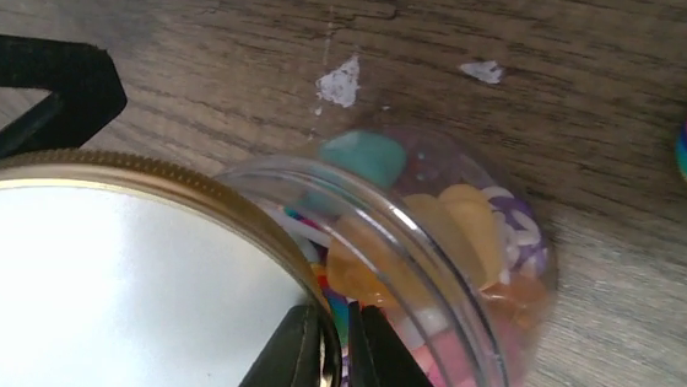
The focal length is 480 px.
With x increasing rightward in the image, would sorting the list [the lid at [107, 321], the candies at [461, 222]] by descending x leave it unchanged?
Options: no | yes
no

Suppose the picture is spun 180°: on which side of the candies at [461, 222] does the lid at [107, 321] land, left or right?
Options: right | left
right

